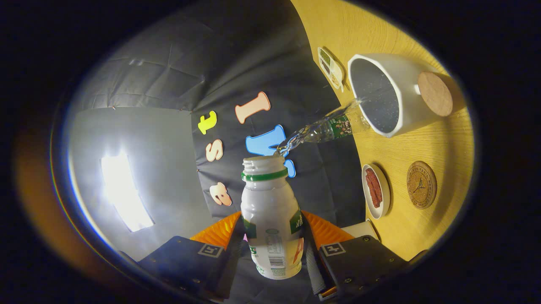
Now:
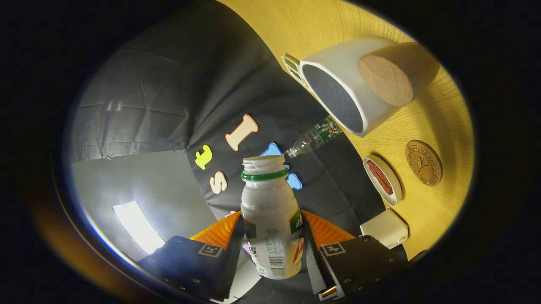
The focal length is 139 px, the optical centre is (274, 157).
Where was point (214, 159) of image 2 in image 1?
[218, 126]
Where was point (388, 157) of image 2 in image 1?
[389, 171]
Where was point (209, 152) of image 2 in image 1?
[214, 119]
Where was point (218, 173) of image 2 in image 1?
[217, 141]
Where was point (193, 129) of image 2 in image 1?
[205, 94]
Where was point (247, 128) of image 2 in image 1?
[259, 105]
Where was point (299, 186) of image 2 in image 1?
[293, 174]
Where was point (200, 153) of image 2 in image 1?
[205, 117]
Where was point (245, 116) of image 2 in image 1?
[260, 93]
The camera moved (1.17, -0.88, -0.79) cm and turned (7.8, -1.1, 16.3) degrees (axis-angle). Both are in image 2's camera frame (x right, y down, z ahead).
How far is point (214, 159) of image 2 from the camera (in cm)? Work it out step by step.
Same point in image 1: (218, 126)
Lens distortion: too large to triangulate
Depth by eye ~ 109.0 cm
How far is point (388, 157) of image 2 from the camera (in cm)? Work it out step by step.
Same point in image 1: (389, 171)
Lens distortion: too large to triangulate
Depth by eye ~ 23.4 cm
